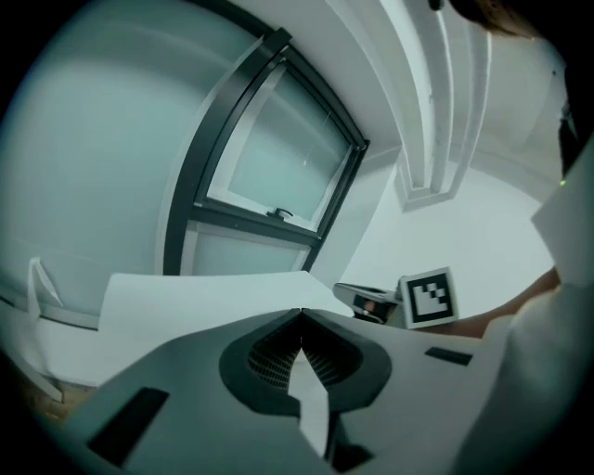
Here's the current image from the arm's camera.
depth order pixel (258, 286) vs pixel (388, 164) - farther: pixel (388, 164)
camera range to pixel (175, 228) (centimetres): 43.0
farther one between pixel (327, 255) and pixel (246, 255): pixel (327, 255)
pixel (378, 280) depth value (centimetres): 149.2
